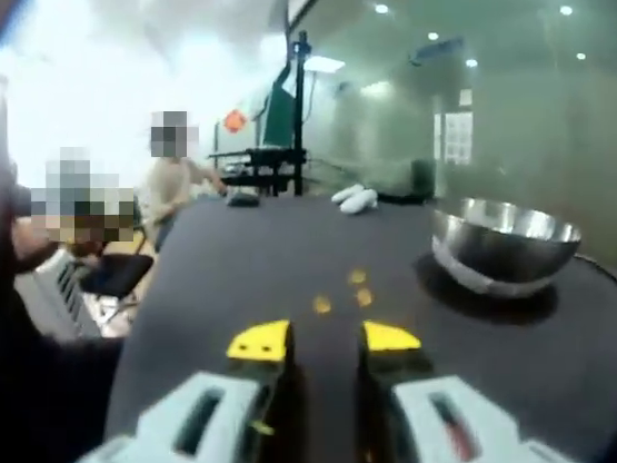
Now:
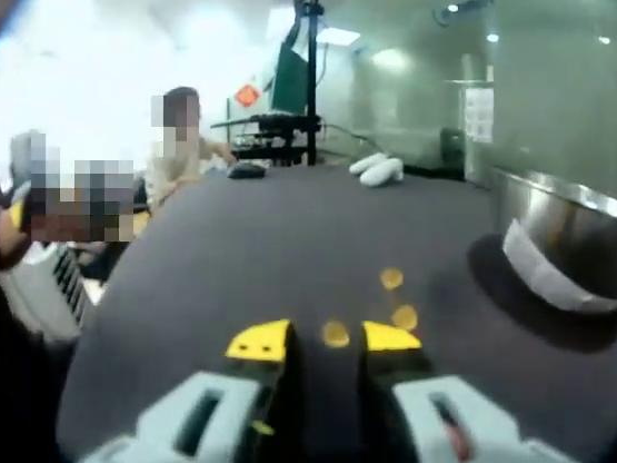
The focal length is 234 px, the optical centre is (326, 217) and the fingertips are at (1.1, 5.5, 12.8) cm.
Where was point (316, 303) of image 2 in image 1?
[302, 307]
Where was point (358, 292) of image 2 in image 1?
[336, 298]
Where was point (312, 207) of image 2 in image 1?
[302, 232]
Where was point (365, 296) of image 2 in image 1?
[341, 301]
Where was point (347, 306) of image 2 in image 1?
[327, 308]
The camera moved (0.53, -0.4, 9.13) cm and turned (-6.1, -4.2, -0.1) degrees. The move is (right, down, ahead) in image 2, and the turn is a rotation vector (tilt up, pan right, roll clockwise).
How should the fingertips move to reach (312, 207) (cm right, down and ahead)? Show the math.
Same point in image 1: (302, 232)
Lens distortion: small
Corrected for the turn = (302, 232) rotated by (6.1, 4.2, 0.1) degrees = (319, 207)
Parallax in x = 319 - 312 = 7 px, too small to triangulate
Depth: about 33.5 cm
Right of the camera = (x - centre x) * depth / focal length = (312 - 326) * 33.5 / 234 = -2.0 cm
Down from the camera = (y - centre y) * depth / focal length = (207 - 217) * 33.5 / 234 = -1.4 cm
Offset = (right, down, depth) - fingertips = (-2.0, -1.4, 33.5) - (1.1, 5.5, 12.8) = (-3.1, -6.9, 20.7) cm
Is that point where the fingertips would close? no
